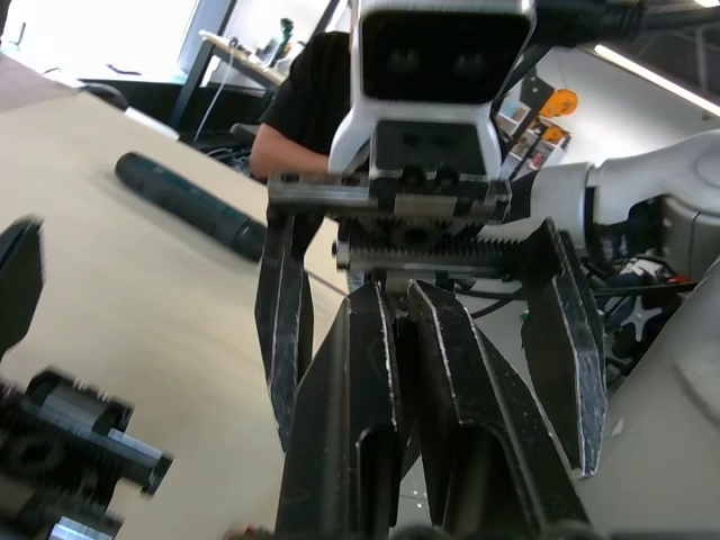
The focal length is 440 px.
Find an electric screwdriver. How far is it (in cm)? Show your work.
Pixel: (186, 203)
Edge pixels: (182, 220), (201, 188)
Size in pixels = sqrt((201 - 182)^2 + (220 - 188)^2) = 37 px
Actual size: about 3.7 cm
Depth = focal length * actual size / size in pixels = 440 * 3.7 / 37 = 44.0 cm
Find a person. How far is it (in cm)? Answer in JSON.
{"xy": [303, 114], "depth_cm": 91.7}
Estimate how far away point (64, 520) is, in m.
0.118
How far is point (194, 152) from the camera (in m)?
0.618
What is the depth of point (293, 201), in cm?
13.0
